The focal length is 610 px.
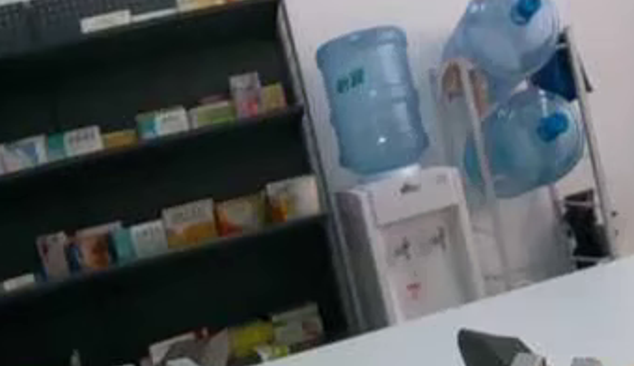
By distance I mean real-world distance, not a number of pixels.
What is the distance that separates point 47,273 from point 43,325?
0.534 feet

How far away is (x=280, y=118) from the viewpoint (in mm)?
1784

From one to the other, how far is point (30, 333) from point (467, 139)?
143.9cm

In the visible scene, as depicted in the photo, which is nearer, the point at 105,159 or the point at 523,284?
the point at 105,159

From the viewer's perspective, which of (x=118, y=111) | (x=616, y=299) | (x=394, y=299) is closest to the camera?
(x=616, y=299)

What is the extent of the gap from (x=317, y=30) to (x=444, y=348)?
1.539 meters

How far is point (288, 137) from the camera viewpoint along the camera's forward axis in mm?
1951

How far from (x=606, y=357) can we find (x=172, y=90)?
1.620m

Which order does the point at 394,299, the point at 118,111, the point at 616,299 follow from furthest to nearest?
the point at 118,111, the point at 394,299, the point at 616,299

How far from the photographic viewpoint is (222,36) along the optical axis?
1844 mm

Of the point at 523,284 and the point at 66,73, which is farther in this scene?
the point at 523,284

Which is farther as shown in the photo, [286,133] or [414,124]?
[286,133]

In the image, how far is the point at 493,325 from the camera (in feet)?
2.081

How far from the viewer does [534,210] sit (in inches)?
82.77

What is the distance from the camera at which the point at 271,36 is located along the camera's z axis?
191.8 centimetres

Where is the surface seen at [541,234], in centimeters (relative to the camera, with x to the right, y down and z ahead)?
(77.9, 17.8, 210.7)

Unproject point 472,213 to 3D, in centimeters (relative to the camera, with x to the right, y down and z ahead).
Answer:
(50.0, 9.9, 195.9)

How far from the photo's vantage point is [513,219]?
209.5 cm

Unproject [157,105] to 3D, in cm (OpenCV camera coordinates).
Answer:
(-49.0, -23.7, 189.7)

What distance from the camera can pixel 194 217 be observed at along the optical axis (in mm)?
1828

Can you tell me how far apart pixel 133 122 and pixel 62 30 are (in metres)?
0.343

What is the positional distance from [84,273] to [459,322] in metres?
1.335

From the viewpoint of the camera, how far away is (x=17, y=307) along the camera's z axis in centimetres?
184.7
